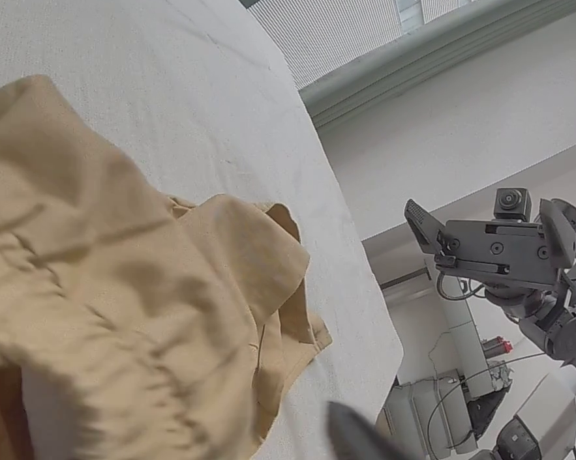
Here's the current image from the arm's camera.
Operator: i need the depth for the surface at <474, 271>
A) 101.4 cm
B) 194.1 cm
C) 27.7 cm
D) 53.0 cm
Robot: C
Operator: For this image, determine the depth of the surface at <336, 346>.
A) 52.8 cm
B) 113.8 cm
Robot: A
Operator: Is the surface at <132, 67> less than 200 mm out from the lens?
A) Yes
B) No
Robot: B
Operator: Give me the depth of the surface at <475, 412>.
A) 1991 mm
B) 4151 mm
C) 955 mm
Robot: A
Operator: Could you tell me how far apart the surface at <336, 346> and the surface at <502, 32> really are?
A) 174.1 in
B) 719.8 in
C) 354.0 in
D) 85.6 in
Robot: D
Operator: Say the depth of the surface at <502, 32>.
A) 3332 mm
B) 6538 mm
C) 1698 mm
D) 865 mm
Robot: C
